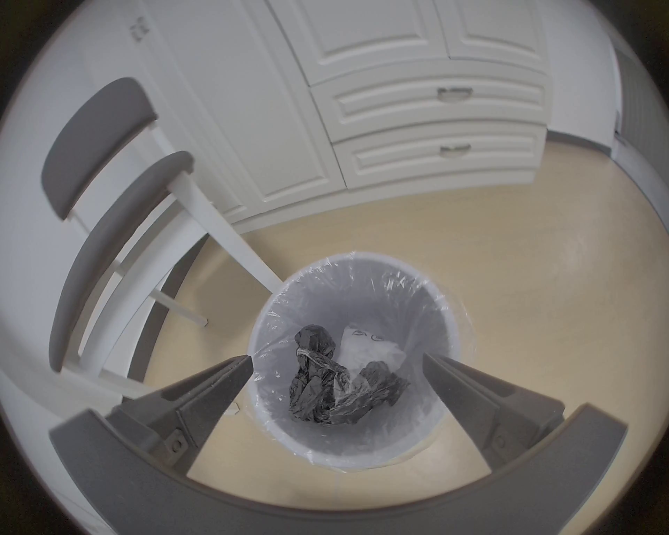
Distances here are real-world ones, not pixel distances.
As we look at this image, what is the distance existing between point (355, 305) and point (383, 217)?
18.14 inches

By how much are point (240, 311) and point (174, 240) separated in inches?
18.69

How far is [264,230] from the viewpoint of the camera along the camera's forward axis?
846 mm

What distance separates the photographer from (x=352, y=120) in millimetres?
439

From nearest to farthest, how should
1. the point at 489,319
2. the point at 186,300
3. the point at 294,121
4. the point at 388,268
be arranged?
1. the point at 388,268
2. the point at 489,319
3. the point at 294,121
4. the point at 186,300

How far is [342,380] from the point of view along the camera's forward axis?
15.7cm

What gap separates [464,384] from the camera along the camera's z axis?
0.053 metres

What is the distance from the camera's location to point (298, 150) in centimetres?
53.1

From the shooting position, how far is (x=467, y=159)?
476 millimetres

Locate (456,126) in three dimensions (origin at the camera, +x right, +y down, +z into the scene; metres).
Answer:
(0.373, -0.433, 0.400)

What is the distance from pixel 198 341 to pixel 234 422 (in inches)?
13.88

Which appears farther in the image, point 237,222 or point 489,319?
point 237,222

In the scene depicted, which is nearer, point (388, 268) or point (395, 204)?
point (388, 268)

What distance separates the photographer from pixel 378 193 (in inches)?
26.12

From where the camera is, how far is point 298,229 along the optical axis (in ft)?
2.449

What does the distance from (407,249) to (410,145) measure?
0.340 m

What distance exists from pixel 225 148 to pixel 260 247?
0.425m

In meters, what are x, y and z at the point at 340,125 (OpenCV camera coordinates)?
(0.016, -0.425, 0.456)

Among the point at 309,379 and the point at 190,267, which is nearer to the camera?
the point at 309,379

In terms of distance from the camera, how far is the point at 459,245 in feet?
1.461

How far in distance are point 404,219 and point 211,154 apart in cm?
74.6

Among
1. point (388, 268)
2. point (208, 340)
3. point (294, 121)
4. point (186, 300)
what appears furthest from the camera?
point (186, 300)

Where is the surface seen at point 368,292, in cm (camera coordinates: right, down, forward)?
(4.3, 3.1, 23.0)
